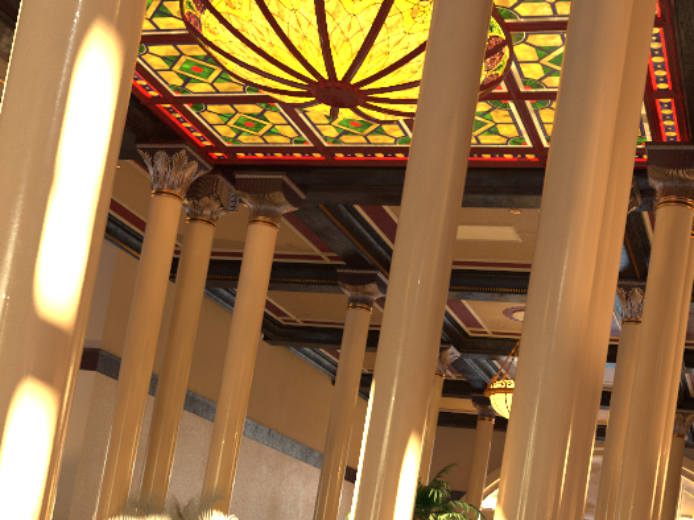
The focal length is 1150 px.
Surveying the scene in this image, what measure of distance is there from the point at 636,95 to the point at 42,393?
520 cm

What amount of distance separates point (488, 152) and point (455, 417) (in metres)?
16.4

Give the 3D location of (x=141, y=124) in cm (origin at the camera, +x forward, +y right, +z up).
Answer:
(1327, -228, 143)

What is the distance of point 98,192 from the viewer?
11.3 feet

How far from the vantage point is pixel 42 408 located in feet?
10.5

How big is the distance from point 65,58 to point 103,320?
563 inches

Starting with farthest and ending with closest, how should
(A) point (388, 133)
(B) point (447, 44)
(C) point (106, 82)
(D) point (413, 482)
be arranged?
(A) point (388, 133) → (B) point (447, 44) → (D) point (413, 482) → (C) point (106, 82)

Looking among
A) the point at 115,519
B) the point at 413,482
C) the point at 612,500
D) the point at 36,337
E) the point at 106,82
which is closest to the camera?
the point at 36,337

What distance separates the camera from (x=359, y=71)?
1034 centimetres

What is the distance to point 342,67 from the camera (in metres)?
10.3

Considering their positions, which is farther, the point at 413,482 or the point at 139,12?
the point at 413,482

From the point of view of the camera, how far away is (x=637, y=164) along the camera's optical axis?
1251cm

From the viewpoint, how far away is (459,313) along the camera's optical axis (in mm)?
19448

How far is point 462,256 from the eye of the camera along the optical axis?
1653cm

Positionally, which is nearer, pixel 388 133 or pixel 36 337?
pixel 36 337

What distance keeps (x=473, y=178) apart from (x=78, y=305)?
10295 mm

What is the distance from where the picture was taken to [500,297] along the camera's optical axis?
672 inches

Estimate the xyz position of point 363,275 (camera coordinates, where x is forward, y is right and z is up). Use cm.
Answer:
(1670, 24, -24)

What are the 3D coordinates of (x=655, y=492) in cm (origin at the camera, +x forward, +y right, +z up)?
(1045, 291, -214)

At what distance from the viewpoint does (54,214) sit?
3.32 m

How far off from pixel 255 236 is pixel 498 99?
11.5ft

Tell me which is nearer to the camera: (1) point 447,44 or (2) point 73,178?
(2) point 73,178

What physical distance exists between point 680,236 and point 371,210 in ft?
16.8
